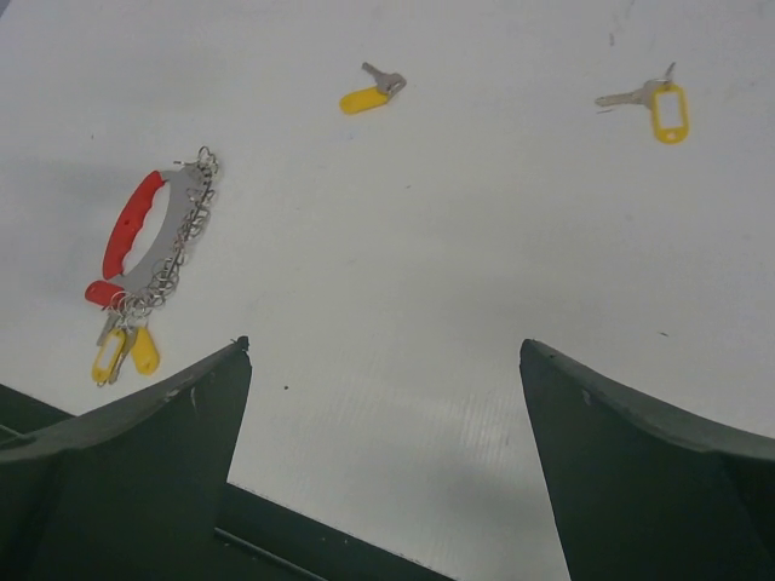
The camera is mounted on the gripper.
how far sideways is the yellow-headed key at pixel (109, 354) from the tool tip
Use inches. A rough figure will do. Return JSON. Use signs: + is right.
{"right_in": -10}

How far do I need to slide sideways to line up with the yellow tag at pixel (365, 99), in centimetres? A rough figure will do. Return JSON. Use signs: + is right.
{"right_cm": -2}

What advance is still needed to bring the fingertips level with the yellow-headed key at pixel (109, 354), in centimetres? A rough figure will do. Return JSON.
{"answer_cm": 14}

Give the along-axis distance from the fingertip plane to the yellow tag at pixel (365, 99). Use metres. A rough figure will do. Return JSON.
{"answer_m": 0.32}

